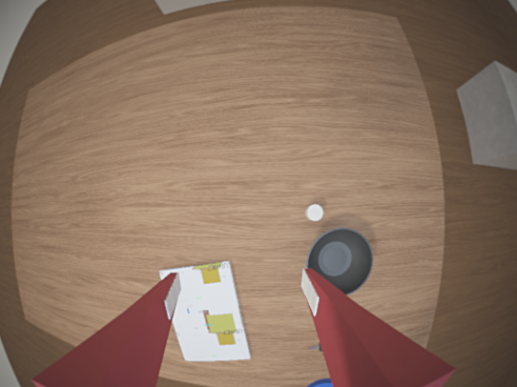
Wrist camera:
the book L/R of the jaws: left
the bowl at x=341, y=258 lateral offset from the gripper axis: 19 cm to the right
gripper lateral delta to the cylinder: 13 cm to the right
pixel x=228, y=198 left or right of hand: left
range to pixel x=189, y=174 from gripper tips: 36 cm
lateral correction for pixel x=275, y=290: 7 cm to the right
